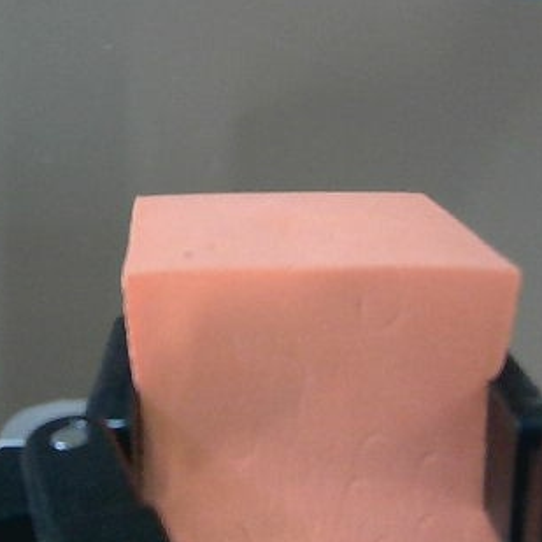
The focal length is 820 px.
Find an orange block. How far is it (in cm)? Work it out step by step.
Position in the image: (320, 337)
Endpoints: (137, 388), (484, 388)
Apparent span = 484 − 137 = 347 px
Real span ≈ 5.4 cm
Distance = focal length × real span / apparent span = 820 × 5.4 / 347 = 12.8 cm
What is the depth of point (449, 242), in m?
0.14
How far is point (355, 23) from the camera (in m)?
0.23
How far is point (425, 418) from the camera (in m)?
0.13
